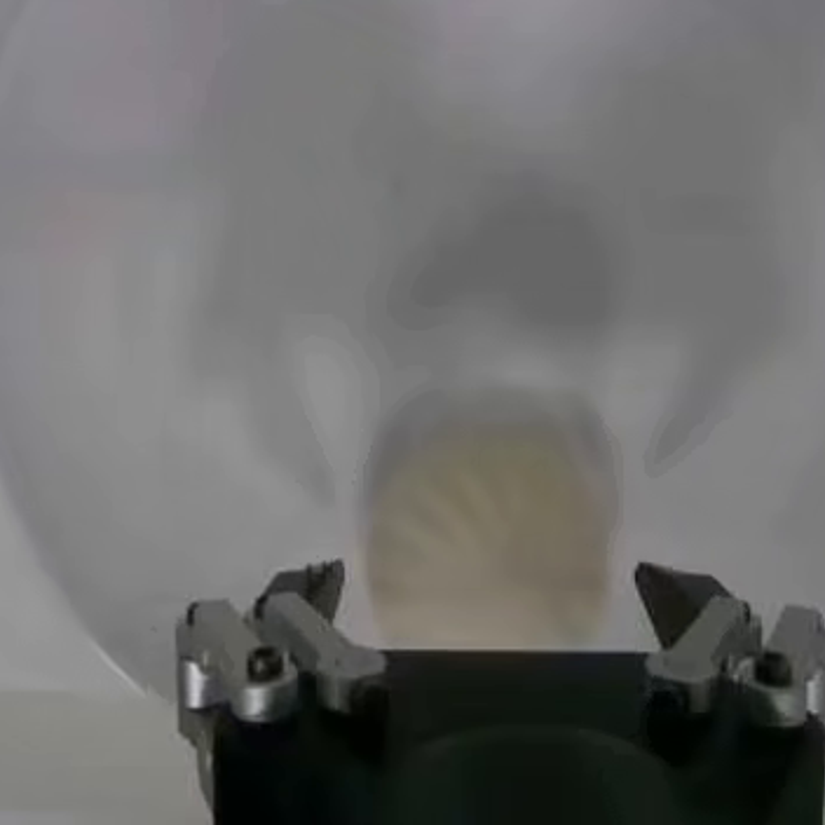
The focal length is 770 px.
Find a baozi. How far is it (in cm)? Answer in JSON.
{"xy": [491, 514], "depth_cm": 26.1}
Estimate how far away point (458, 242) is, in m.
0.248
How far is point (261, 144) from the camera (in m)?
0.232
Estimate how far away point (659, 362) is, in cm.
26.5
